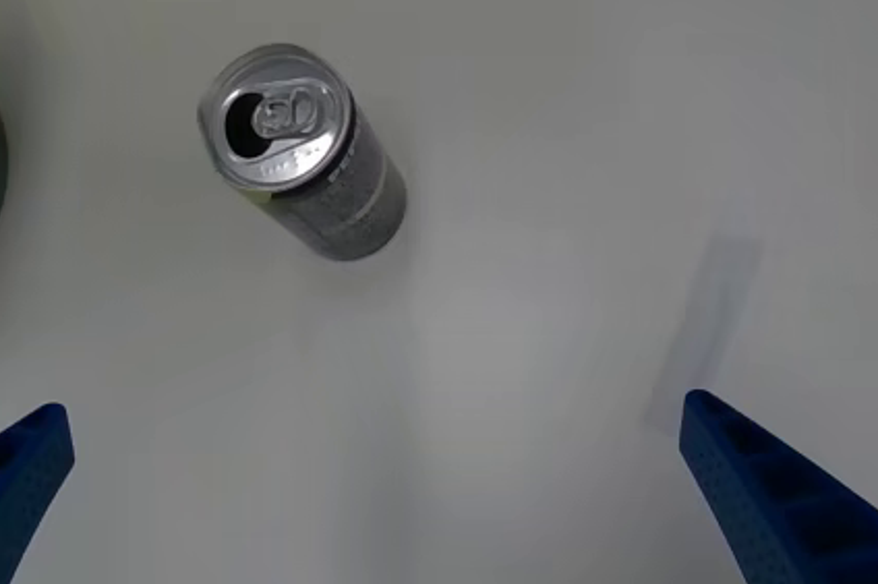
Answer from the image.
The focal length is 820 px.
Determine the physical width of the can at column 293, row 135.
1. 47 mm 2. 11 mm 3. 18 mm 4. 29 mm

1.

